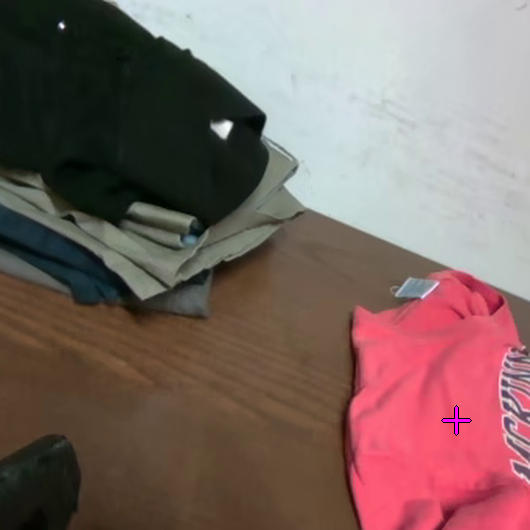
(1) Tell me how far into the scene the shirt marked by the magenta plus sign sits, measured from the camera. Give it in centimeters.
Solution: Approx. 38.3 centimetres.
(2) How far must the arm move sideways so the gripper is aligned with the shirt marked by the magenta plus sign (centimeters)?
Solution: 10.5 centimetres right.
